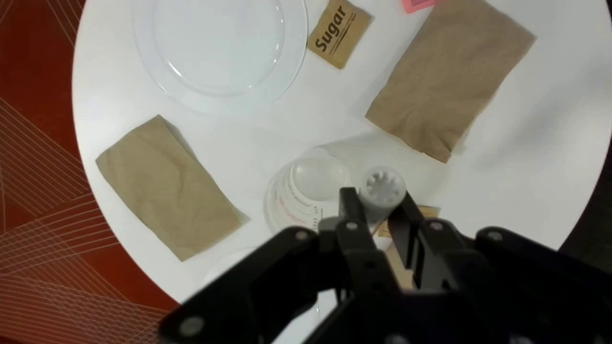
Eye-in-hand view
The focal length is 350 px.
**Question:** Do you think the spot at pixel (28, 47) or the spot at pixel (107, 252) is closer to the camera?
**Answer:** spot at pixel (28, 47)

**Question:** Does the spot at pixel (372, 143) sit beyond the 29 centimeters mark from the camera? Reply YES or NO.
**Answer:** YES

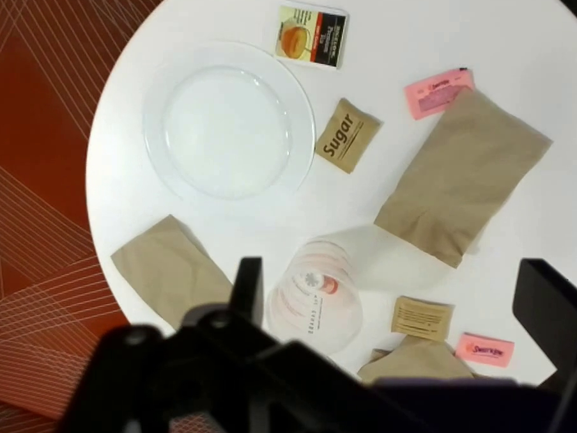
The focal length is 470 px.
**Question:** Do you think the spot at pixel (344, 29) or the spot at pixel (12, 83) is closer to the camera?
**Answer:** spot at pixel (344, 29)

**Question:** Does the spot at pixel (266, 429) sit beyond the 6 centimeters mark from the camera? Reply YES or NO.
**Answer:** YES

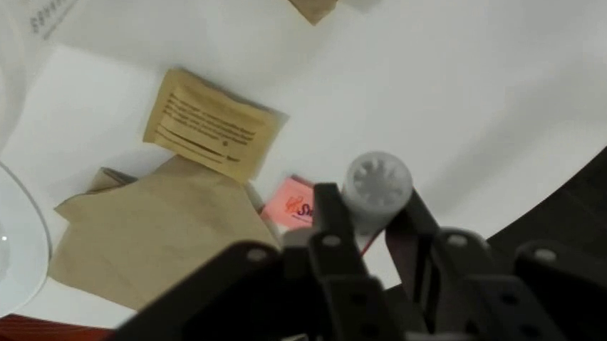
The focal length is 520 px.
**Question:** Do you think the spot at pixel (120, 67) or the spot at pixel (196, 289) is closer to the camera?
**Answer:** spot at pixel (196, 289)

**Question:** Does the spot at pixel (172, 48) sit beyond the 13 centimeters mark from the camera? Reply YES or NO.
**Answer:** YES

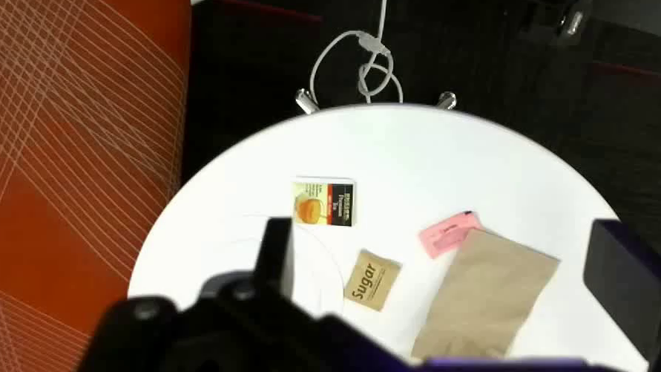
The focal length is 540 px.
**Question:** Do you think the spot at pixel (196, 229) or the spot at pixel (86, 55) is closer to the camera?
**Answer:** spot at pixel (196, 229)

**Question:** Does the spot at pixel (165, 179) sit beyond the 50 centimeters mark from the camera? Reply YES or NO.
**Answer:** YES

